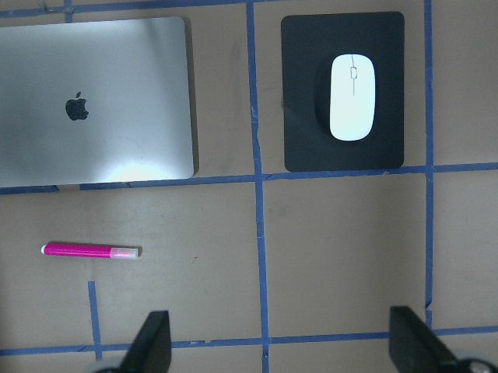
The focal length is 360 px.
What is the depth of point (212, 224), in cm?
51.4
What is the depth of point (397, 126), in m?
0.498
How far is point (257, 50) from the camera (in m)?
0.487
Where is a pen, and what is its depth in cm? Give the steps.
Pixel: (89, 251)
Endpoints: (41, 247), (139, 253)
Size in the image = √((139 − 41)² + (253 − 247)²) = 98 px
Actual size ≈ 13.7 cm
Distance from the camera = focal length × actual size / size in the image = 360 × 13.7 / 98 = 50.3 cm
